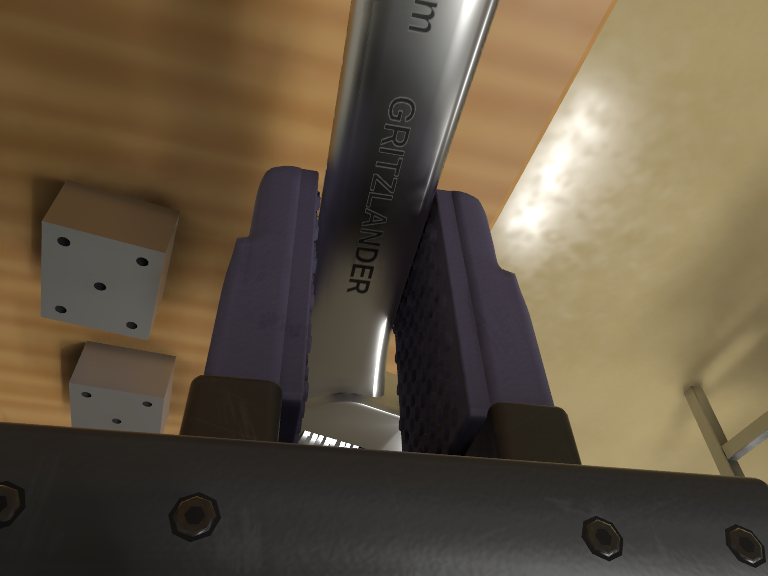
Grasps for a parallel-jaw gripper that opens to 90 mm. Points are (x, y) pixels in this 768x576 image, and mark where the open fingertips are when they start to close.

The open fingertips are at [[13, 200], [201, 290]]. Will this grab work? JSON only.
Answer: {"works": true}

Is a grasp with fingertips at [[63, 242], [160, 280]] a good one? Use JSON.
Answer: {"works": false, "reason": "too_narrow"}

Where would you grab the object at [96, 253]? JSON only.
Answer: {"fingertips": [[25, 231], [197, 274]]}

